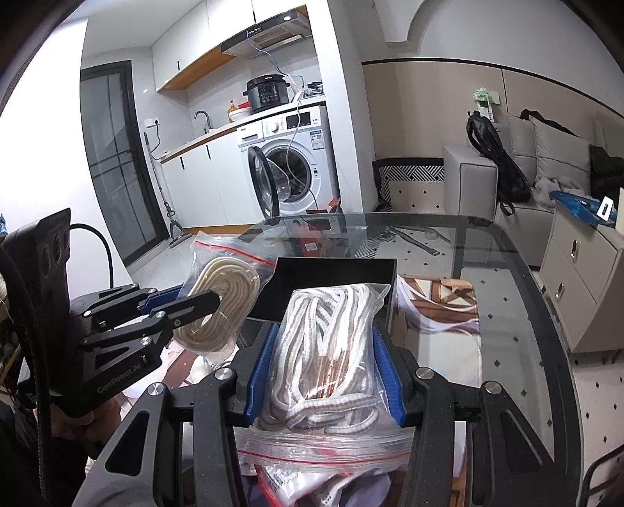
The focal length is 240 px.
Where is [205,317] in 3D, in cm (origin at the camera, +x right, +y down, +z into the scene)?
(-9.5, 3.8, 17.2)

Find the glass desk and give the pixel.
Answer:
(507, 281)

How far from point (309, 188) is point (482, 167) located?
0.950m

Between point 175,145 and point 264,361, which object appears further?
point 175,145

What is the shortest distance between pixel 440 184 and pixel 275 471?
187.1 cm

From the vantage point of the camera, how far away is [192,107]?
6.116ft

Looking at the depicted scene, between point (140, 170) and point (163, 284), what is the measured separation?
126.4 centimetres

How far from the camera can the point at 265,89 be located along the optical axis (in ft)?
3.801

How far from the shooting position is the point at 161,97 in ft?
5.077

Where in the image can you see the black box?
(335, 281)

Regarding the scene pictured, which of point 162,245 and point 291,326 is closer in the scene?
point 291,326

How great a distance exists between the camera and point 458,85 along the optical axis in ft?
3.507

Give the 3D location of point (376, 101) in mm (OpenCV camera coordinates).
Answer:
(379, -1223, 1384)

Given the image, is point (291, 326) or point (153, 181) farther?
point (153, 181)

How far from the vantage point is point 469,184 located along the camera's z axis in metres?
0.829

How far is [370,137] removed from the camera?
1470 millimetres

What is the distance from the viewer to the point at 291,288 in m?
0.340

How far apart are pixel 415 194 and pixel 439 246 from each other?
1407 millimetres

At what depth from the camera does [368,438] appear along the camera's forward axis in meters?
0.082
